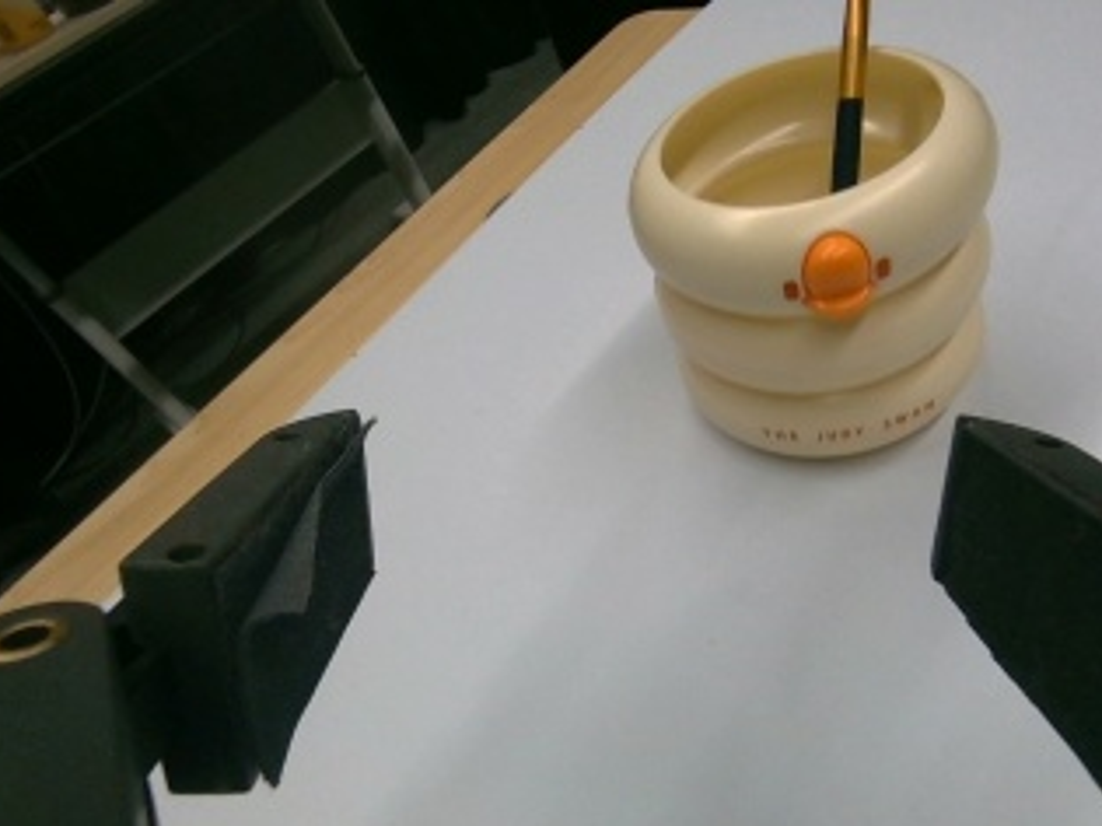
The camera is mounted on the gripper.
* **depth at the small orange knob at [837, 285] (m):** 0.189
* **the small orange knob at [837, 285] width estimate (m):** 0.016
